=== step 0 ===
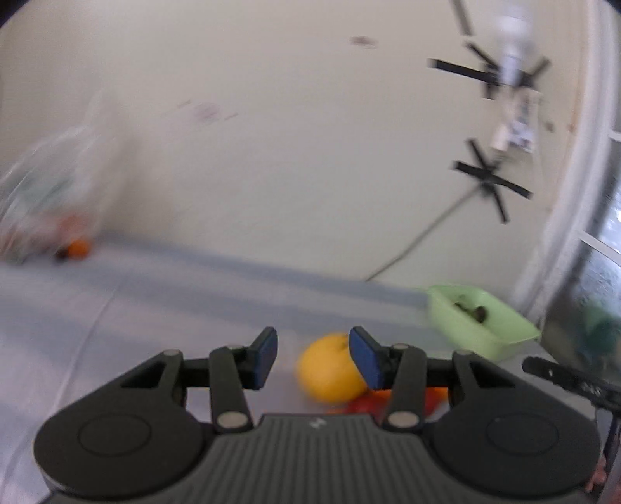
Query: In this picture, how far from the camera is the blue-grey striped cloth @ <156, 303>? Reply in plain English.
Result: 29.4 cm from the camera.
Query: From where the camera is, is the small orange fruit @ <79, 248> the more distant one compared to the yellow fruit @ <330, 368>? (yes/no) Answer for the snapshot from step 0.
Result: Yes.
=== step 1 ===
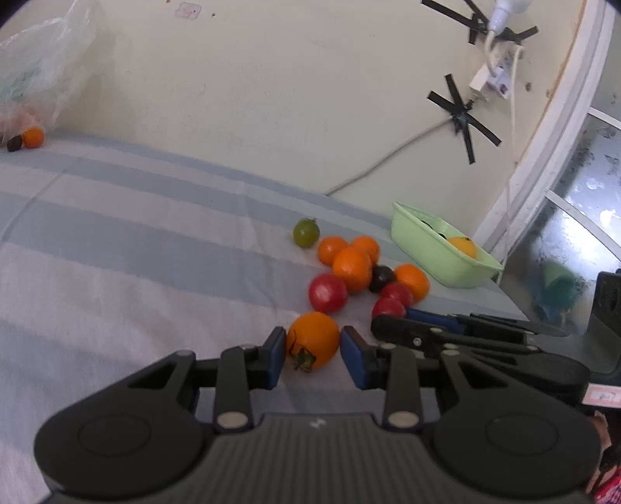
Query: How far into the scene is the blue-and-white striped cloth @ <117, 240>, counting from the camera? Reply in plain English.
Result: Somewhere near 16.7 cm.
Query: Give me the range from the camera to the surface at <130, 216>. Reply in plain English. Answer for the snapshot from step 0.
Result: The camera is 39.5 cm from the surface at <130, 216>.
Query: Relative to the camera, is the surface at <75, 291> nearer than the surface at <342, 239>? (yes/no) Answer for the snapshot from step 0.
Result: Yes.
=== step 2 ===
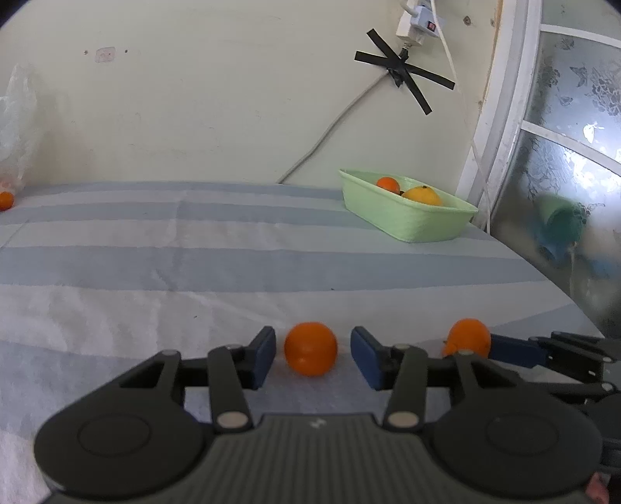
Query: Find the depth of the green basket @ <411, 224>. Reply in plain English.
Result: Close to 32.1 cm.
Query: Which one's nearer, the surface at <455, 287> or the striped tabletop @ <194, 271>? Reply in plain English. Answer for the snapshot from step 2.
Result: The striped tabletop @ <194, 271> is in front.
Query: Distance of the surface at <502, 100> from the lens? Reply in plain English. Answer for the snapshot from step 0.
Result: The depth is 39.0 cm.
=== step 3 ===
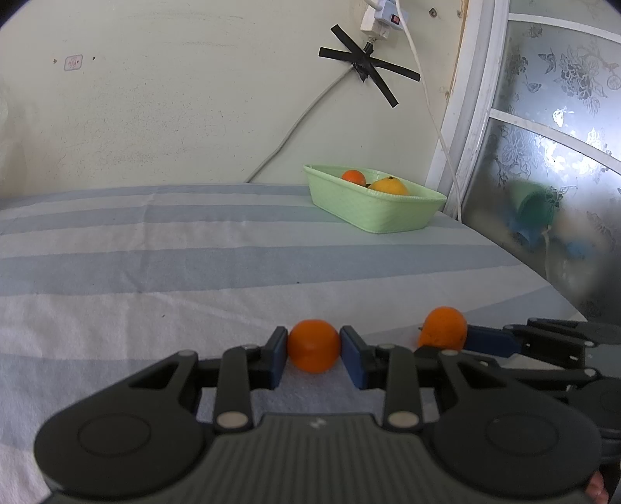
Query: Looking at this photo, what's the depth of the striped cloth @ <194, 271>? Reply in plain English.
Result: I'd estimate 21.1 cm.
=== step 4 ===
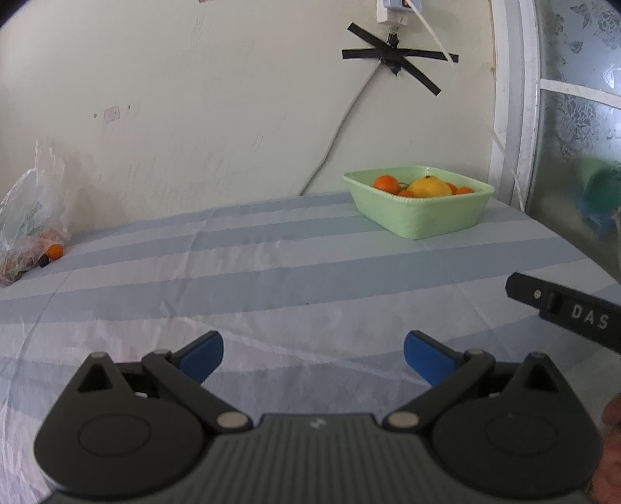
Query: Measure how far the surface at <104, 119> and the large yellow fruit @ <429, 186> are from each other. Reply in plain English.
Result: That's roughly 54.7 cm.
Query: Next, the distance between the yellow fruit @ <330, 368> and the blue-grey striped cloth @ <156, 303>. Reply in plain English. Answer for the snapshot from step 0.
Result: About 21.4 cm.
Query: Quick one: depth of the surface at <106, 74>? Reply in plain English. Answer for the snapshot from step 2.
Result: That's 28.0 cm.
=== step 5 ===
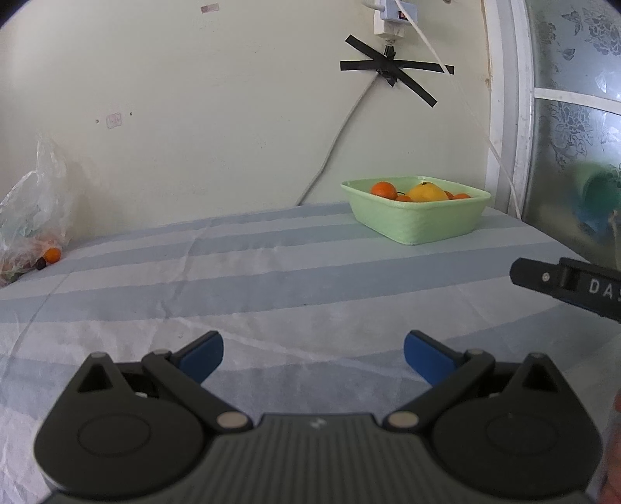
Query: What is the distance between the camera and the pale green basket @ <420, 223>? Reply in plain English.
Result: Roughly 30.2 cm.
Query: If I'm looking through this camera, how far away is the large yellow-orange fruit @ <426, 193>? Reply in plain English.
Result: The depth is 32.6 cm.
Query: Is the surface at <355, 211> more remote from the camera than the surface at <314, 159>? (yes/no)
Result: No.
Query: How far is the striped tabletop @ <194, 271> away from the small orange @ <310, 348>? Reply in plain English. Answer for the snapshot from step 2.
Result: Looks like 12.2 cm.
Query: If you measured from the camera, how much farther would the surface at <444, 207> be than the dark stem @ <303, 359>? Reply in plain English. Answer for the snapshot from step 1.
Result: The surface at <444, 207> sits 45.2 cm further back.
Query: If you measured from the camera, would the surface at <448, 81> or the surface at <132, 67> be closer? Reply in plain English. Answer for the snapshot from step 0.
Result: It's the surface at <132, 67>.
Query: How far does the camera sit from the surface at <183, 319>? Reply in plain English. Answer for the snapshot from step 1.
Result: Looks like 14.8 cm.
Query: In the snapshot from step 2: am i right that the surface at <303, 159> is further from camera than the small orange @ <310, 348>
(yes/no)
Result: Yes.
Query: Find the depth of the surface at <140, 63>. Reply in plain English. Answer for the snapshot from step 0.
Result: Roughly 28.8 cm.
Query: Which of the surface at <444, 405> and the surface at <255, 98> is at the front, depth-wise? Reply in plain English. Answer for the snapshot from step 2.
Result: That would be the surface at <444, 405>.
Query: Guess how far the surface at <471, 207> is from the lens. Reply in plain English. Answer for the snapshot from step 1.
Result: Somewhere near 61.1 cm.
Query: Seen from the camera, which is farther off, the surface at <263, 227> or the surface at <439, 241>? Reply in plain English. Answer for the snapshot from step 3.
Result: The surface at <439, 241> is more distant.
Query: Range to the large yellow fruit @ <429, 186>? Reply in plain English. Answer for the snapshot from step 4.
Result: About 31.9 cm.
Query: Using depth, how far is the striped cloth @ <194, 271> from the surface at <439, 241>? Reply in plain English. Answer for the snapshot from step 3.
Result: Approximately 30.9 cm.
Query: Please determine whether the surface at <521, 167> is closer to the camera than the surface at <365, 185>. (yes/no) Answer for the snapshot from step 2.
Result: No.
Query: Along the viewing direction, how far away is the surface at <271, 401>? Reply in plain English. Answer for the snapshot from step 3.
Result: About 13.2 cm.
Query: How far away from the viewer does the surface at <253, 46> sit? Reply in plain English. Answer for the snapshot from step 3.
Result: The camera is 35.2 cm from the surface at <253, 46>.
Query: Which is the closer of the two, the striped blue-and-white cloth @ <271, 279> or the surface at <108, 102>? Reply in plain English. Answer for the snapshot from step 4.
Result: The striped blue-and-white cloth @ <271, 279>, I think.
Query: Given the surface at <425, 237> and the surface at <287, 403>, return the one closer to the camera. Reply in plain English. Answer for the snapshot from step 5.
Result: Should be the surface at <287, 403>.
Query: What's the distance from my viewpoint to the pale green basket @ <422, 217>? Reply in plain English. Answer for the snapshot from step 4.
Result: It's roughly 29.7 cm from the lens.
